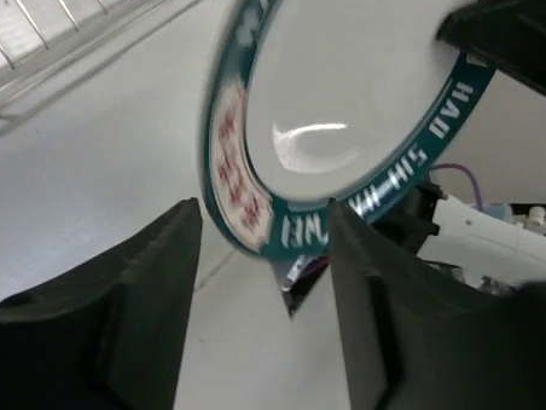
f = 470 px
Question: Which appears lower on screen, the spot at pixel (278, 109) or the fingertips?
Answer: In the picture, the fingertips appear lower than the spot at pixel (278, 109).

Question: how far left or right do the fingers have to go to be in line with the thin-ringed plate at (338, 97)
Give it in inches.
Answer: Roughly 1.2 inches to the right.

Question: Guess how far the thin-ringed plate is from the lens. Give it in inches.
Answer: I'd say 7.5 inches.

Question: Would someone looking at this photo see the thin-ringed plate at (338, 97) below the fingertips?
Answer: No.

